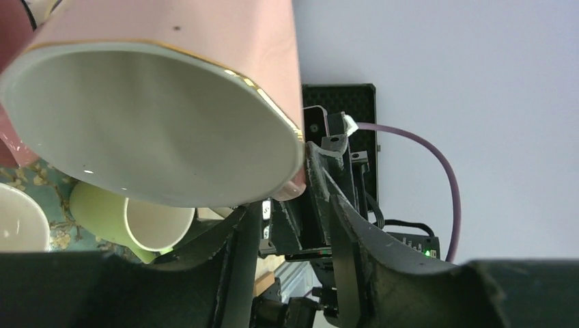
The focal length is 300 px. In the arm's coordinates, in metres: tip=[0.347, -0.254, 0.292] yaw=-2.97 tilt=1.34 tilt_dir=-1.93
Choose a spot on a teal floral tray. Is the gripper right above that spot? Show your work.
Teal floral tray: pixel (47, 184)
Going straight down, the gripper lands at: (286, 202)
Gap right in the picture ≈ 0.018 m, ignoring height (the point only appears left of the landing spot because of the viewpoint)
Gap up in the picture ≈ 0.015 m
Picture right, in the arm's axes = (cos(yaw), sin(yaw)) = (cos(-2.97), sin(-2.97)) = (-0.985, -0.171)
Picture up, in the arm's axes = (-sin(yaw), cos(yaw)) = (0.171, -0.985)
Move = gap right · picture right + gap up · picture up = 0.018 · (-0.985, -0.171) + 0.015 · (0.171, -0.985) = (-0.015, -0.018) m
Target = tip + move = (0.347, -0.254) + (-0.015, -0.018) = (0.332, -0.272) m
Distance to move = √((-0.015)² + (-0.018)²) = 0.023 m
Lined up (within 0.02 m)? 0.023 ≥ 0.02, so no
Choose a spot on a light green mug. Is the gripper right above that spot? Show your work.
Light green mug: pixel (143, 225)
Going straight down, the gripper lands at: (286, 202)
Gap right in the picture ≈ 0.075 m, ignoring height (the point only appears left of the landing spot because of the viewpoint)
Gap up in the picture ≈ -0.025 m
Picture right, in the arm's axes = (cos(yaw), sin(yaw)) = (cos(-2.97), sin(-2.97)) = (-0.985, -0.171)
Picture up, in the arm's axes = (-sin(yaw), cos(yaw)) = (0.171, -0.985)
Move = gap right · picture right + gap up · picture up = 0.075 · (-0.985, -0.171) + (-0.025) · (0.171, -0.985) = (-0.078, 0.012) m
Target = tip + move = (0.347, -0.254) + (-0.078, 0.012) = (0.269, -0.242) m
Distance to move = √((-0.078)² + 0.012²) = 0.079 m
Lined up (within 0.02 m)? 0.079 ≥ 0.02, so no
